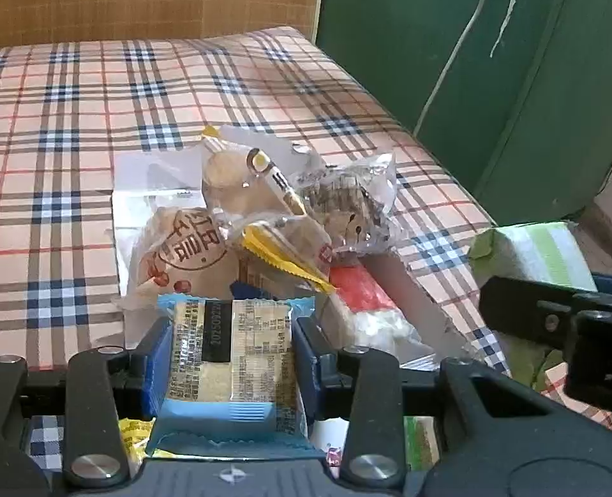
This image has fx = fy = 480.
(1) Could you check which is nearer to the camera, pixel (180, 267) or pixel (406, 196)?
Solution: pixel (180, 267)
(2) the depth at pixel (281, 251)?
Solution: about 9 in
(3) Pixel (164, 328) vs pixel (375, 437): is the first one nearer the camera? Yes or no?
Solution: no
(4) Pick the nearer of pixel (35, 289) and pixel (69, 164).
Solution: pixel (35, 289)
